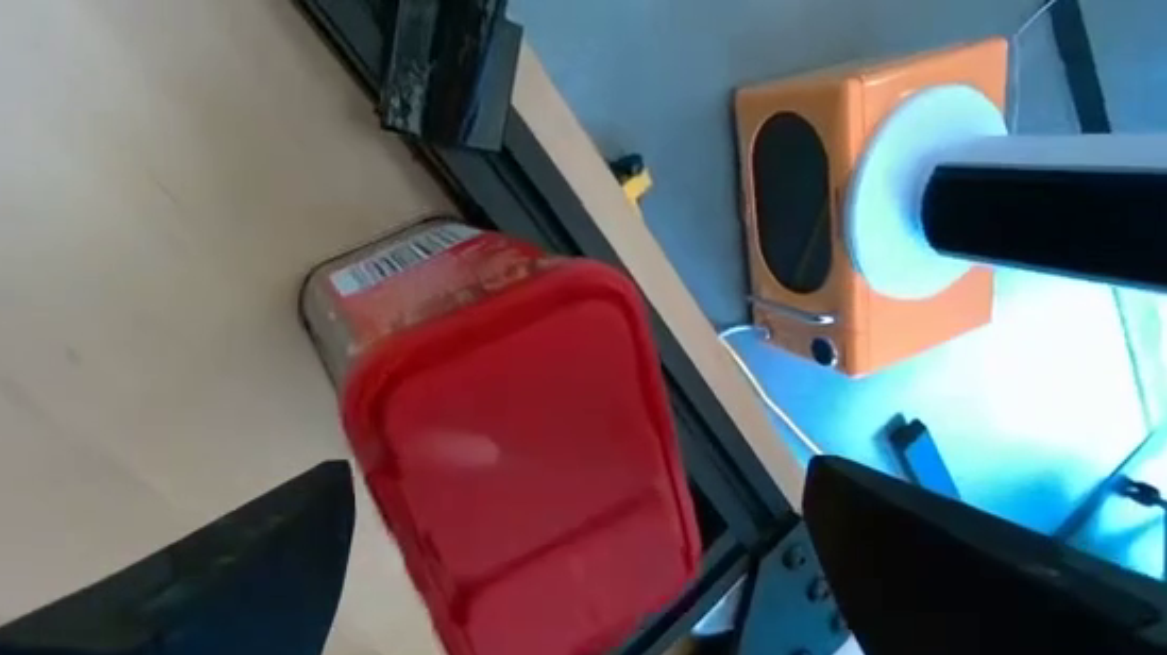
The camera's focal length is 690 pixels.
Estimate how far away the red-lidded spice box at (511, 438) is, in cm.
10.4
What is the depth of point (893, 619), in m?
0.084
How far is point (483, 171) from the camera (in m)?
0.150
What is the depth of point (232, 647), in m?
0.069
